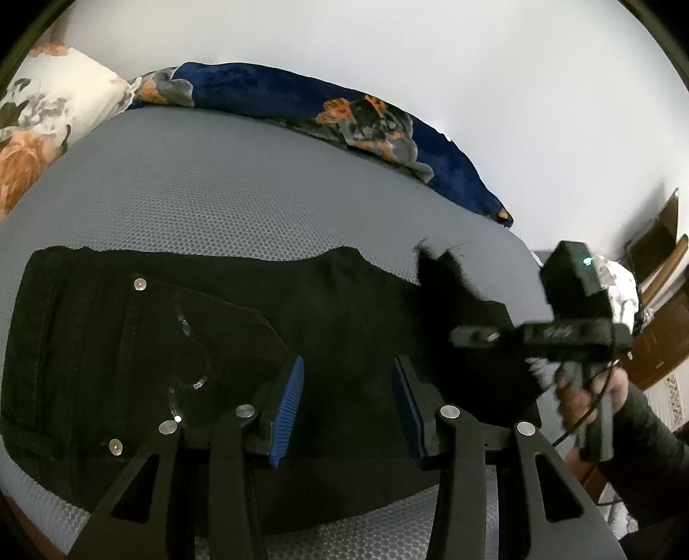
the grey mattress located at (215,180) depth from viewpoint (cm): 27.6
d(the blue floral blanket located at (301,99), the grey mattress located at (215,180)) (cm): 25.8
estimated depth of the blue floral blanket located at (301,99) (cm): 39.1
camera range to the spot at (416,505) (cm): 16.0
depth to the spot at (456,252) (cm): 43.9
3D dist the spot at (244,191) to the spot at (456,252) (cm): 35.6
